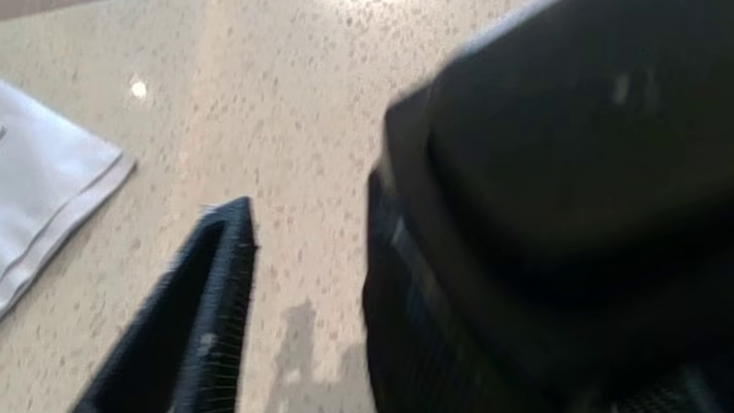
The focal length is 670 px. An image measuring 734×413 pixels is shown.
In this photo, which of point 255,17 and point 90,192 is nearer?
point 90,192

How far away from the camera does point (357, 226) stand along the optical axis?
0.906 ft

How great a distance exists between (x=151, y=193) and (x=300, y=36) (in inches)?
4.29

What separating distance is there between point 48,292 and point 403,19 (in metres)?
0.211

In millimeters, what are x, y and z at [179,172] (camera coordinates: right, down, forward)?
(-90, -16, 315)

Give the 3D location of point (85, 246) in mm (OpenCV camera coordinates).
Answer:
(-132, 19, 305)

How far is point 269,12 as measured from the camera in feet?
1.169

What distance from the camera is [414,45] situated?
321mm

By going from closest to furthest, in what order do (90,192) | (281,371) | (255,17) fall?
(281,371), (90,192), (255,17)

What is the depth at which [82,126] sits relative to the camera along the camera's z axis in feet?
1.145

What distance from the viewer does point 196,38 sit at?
36.1 cm

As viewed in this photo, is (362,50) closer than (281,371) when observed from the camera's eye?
No

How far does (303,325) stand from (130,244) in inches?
3.84

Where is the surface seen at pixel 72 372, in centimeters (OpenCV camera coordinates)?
(-12.2, 6.9, 26.7)

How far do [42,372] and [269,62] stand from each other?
0.589 feet

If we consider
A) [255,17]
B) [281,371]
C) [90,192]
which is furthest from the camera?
[255,17]

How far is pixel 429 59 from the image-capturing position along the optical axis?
0.313m

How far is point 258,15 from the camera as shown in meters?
0.358

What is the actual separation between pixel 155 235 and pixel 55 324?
0.058 metres

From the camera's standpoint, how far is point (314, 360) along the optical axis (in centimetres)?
24.7

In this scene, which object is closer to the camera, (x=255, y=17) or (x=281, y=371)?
(x=281, y=371)

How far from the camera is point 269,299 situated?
0.266 m

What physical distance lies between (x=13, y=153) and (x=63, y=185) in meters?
0.045
